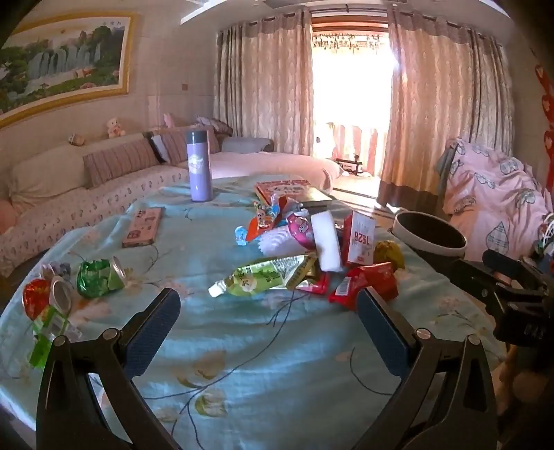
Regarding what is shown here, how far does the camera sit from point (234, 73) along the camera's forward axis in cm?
218.1

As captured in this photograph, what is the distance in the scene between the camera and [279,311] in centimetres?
24.4

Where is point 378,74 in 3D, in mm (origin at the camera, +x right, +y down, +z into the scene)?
(1578, -2151, 2117)

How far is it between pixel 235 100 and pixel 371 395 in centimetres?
288.1

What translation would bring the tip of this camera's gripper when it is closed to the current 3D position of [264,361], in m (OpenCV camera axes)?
(-0.002, 0.098, 0.053)

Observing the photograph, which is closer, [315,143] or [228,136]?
[315,143]

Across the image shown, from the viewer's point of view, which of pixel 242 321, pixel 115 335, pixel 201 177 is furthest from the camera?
pixel 201 177

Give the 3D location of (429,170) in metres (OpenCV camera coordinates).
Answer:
(1.558, -0.552, 1.560)

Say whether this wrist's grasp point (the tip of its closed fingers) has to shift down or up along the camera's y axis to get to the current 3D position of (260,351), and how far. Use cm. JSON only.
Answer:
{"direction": "down", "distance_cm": 9.2}

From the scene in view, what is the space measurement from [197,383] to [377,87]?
11.267ft

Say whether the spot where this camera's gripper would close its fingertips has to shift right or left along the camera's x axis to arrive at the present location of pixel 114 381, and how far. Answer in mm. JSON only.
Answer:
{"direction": "left", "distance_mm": 45}

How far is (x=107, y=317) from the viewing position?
0.204 m

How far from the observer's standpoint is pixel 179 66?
189.5 cm

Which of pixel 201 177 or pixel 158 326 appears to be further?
pixel 201 177

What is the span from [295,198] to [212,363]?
0.413 meters

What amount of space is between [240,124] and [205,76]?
2.929 ft

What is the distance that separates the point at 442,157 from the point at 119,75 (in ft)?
10.566

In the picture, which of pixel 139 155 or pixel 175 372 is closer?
pixel 175 372

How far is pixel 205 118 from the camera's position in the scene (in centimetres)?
230.6

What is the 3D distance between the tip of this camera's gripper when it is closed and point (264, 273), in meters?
0.130

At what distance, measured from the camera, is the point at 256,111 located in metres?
2.288

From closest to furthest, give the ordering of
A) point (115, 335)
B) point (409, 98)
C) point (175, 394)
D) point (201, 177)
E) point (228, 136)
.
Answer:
point (115, 335)
point (175, 394)
point (201, 177)
point (409, 98)
point (228, 136)

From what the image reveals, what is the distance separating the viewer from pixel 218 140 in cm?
230.8

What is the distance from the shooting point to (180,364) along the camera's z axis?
17.0 centimetres

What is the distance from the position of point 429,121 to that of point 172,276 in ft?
7.405

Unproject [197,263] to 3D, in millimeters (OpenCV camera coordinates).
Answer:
(-110, 57, 328)

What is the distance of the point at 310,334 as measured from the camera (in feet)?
0.697
